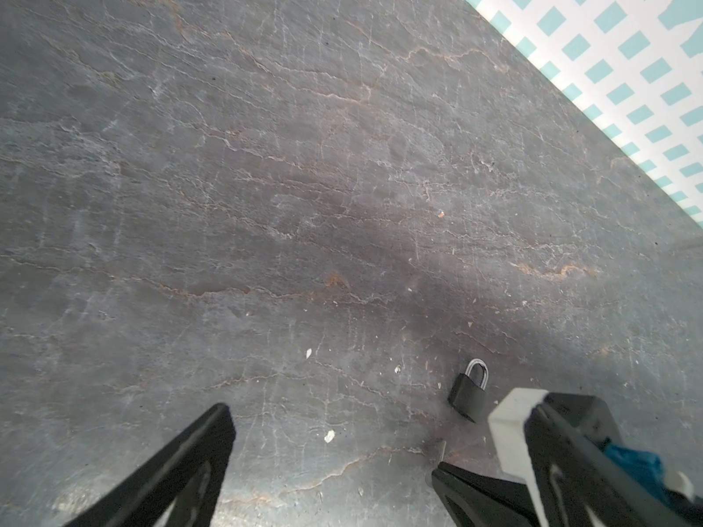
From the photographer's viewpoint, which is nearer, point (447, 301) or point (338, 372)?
point (338, 372)

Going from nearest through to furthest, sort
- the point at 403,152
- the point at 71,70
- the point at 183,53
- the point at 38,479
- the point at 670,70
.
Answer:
the point at 38,479, the point at 71,70, the point at 183,53, the point at 403,152, the point at 670,70

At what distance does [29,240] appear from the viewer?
0.195m

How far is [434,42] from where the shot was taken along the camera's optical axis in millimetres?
367

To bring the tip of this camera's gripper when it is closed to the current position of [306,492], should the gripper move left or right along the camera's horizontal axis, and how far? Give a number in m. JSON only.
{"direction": "left", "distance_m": 0.039}

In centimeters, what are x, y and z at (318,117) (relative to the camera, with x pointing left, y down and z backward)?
(3.0, -13.2, -28.2)

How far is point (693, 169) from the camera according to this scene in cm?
52.1

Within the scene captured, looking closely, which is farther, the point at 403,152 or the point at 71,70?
the point at 403,152

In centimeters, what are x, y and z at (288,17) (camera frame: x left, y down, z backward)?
(6.2, -22.9, -29.3)

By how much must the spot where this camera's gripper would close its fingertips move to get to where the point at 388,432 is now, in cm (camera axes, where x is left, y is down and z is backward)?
(-2.3, 8.2, -15.0)

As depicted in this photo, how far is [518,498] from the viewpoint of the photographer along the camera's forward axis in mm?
174

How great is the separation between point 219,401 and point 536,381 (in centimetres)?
31.4

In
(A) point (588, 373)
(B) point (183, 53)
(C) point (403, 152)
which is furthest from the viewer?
(A) point (588, 373)

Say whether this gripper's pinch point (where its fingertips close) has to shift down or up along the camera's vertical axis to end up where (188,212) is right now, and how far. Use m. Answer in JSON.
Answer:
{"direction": "up", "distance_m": 0.083}

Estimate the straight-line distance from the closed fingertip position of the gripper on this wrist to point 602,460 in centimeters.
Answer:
5.9

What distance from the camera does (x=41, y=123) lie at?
20.8 centimetres

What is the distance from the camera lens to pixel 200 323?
0.215m

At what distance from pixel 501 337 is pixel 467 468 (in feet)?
0.406

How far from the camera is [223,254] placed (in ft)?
0.753

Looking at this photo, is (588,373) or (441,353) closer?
(441,353)

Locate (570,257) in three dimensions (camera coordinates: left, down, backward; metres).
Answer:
(-0.304, -0.008, -0.380)

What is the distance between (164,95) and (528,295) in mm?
402

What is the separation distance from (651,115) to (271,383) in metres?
0.729

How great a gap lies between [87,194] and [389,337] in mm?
238

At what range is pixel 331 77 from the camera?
29.7 cm

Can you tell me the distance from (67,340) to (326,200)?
0.621 ft

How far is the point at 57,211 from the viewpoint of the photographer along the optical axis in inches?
7.95
